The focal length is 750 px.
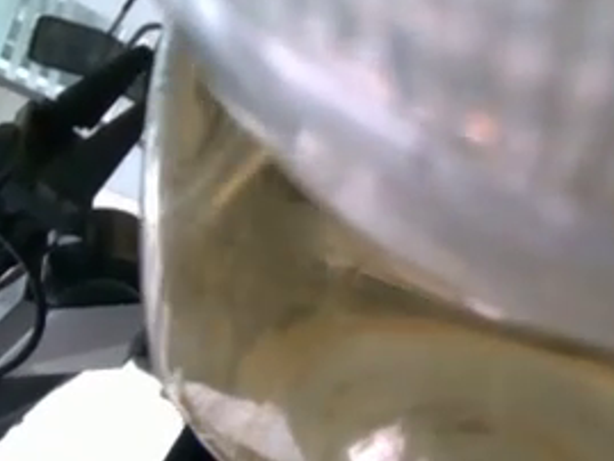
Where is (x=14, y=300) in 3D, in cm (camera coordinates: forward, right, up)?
(54.7, -19.1, -4.9)

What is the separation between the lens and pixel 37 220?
0.524 m

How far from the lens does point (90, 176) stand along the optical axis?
1.702 ft

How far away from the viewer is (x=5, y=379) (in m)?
0.575

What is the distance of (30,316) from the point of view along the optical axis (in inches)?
21.45

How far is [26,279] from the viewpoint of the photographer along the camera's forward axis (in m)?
0.543

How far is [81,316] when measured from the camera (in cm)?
54.7

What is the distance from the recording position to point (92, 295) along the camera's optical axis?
546 mm

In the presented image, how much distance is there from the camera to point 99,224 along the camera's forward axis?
1.772ft

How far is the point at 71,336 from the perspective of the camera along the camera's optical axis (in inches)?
21.65
